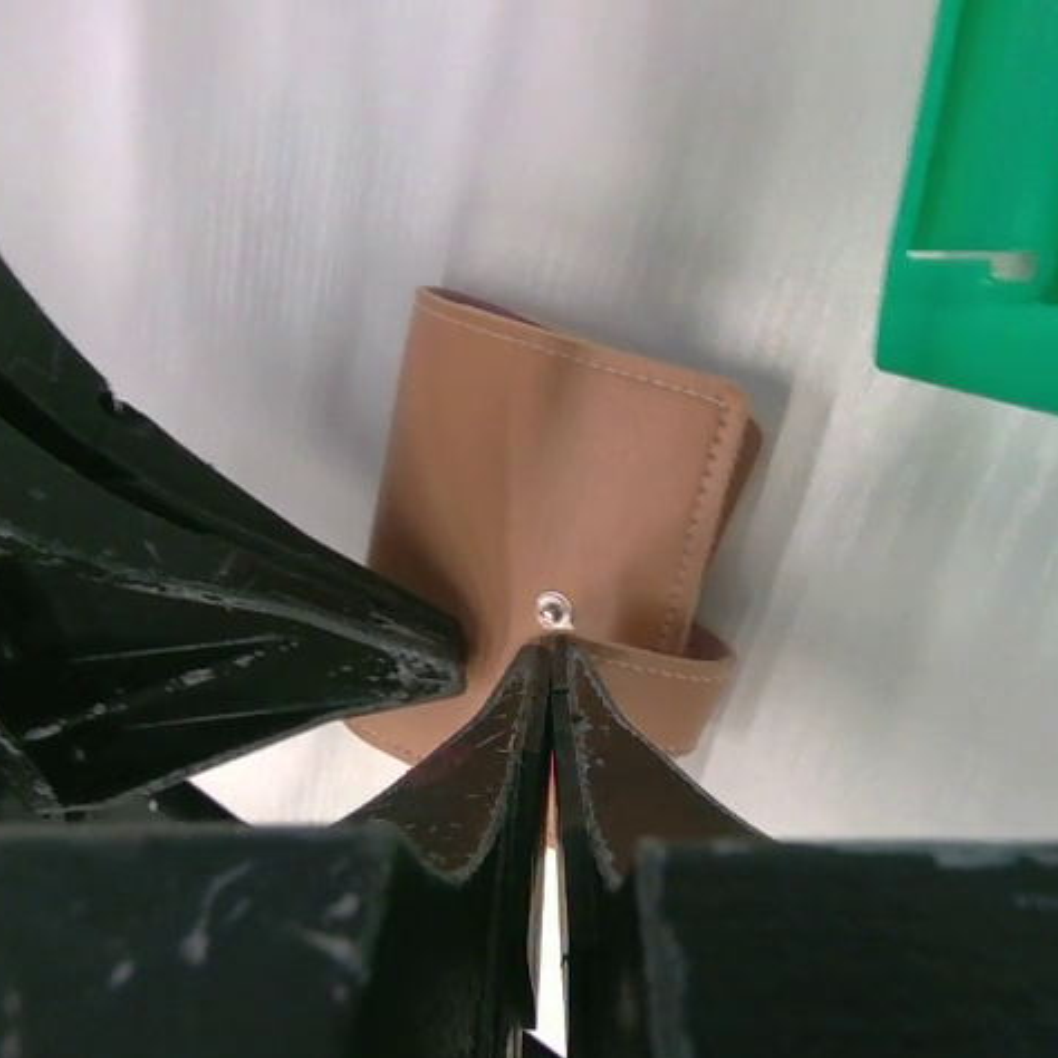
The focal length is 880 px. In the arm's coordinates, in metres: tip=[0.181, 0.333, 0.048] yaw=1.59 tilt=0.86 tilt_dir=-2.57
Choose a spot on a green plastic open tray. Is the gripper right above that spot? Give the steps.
Green plastic open tray: pixel (1023, 313)
Going straight down, the gripper lands at: (652, 614)
Gap right in the image ≈ 0.069 m
Gap up in the image ≈ 0.054 m
Image right, in the arm's axes = (cos(yaw), sin(yaw)) = (cos(1.59), sin(1.59)) = (-0.019, 1.000)
Image up, in the arm's axes = (-sin(yaw), cos(yaw)) = (-1.000, -0.019)
Move = gap right · image right + gap up · image up = 0.069 · (-0.019, 1.000) + 0.054 · (-1.000, -0.019) = (-0.055, 0.068) m
New position = tip + move = (0.181, 0.333) + (-0.055, 0.068) = (0.126, 0.401) m
Length of the move = √((-0.055)² + 0.068²) = 0.087 m
Lined up (within 0.02 m)? 0.087 ≥ 0.02, so no
